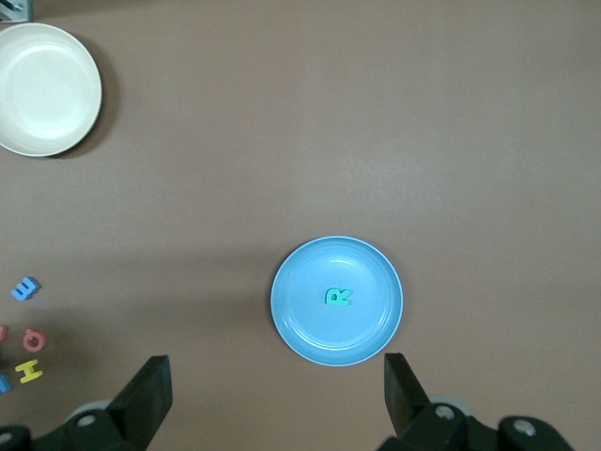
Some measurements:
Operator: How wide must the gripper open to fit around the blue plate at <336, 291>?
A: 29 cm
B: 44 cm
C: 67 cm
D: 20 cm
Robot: D
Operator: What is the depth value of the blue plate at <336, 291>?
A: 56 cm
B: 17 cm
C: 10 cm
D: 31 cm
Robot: A
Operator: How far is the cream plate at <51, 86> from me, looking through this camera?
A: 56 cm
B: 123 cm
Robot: A
